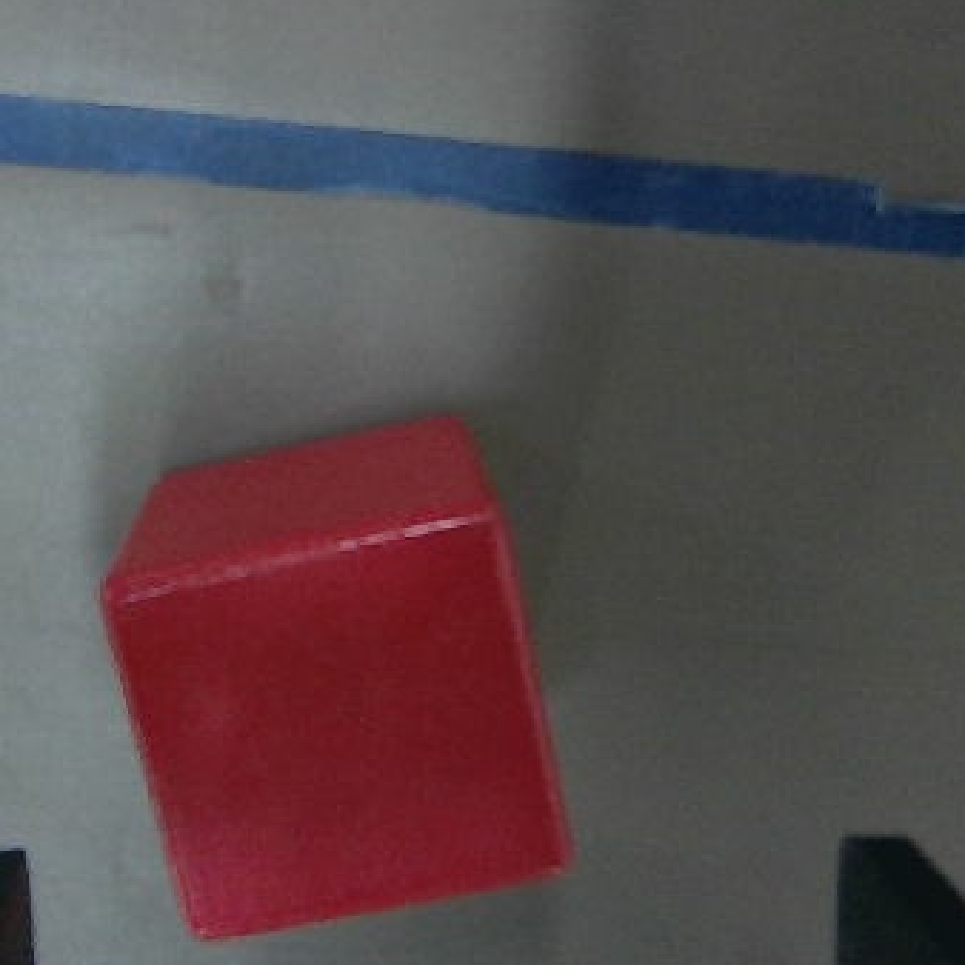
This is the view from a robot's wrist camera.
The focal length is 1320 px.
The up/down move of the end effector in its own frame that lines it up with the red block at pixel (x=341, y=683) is 24 millimeters up.
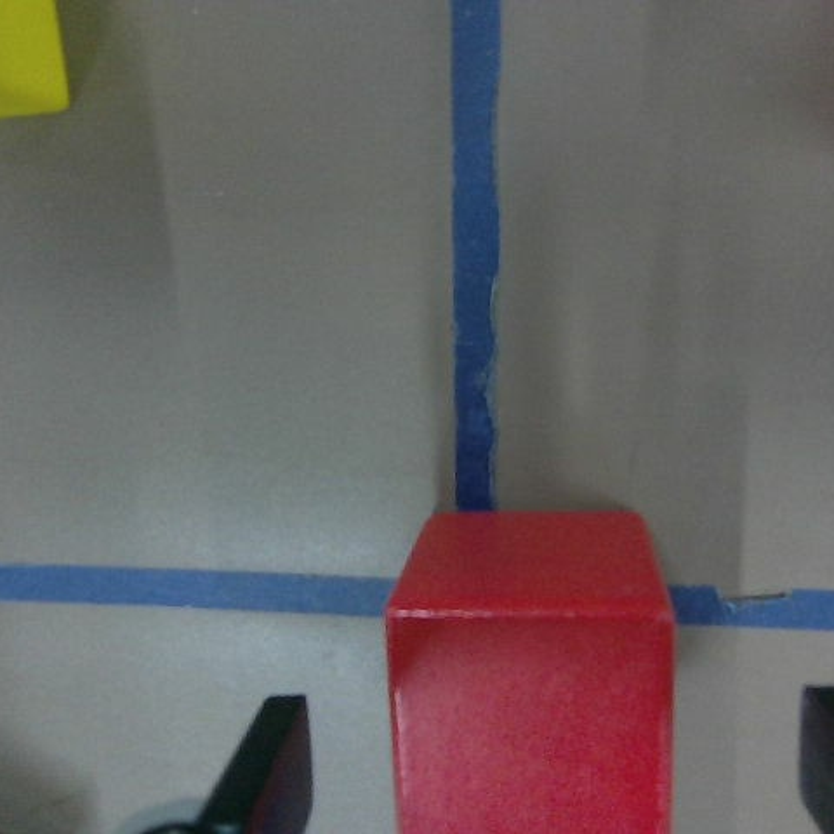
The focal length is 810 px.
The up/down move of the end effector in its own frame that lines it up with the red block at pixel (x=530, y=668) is 18 millimeters up.
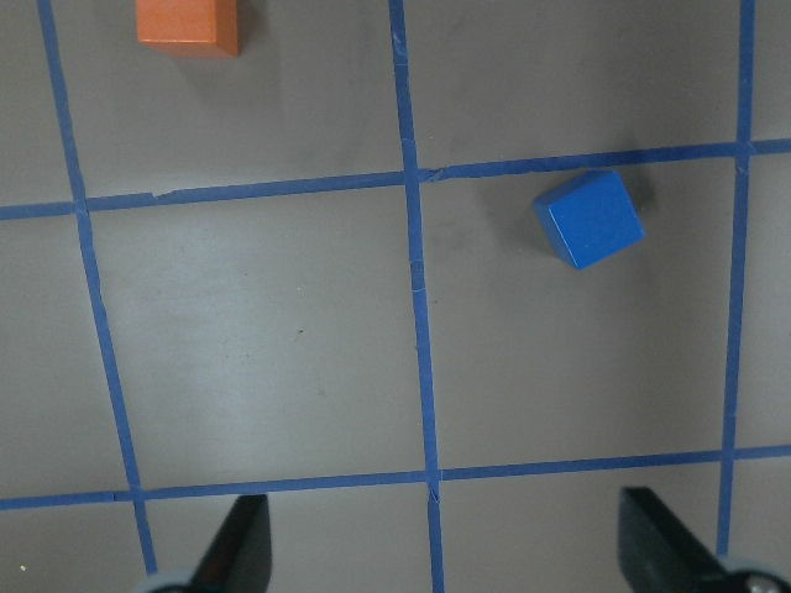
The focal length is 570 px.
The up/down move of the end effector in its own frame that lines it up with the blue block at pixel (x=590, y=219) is 84 millimeters up.
